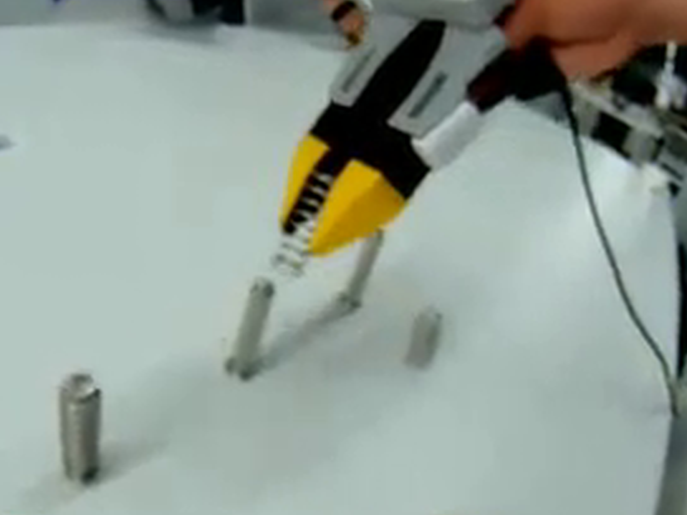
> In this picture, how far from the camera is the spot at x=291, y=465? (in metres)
0.242
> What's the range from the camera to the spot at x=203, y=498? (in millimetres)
210
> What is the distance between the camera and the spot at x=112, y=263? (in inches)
12.8
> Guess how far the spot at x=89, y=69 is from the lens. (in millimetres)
682
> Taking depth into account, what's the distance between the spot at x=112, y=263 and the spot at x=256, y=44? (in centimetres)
96.1
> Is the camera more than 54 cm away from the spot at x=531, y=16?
nope
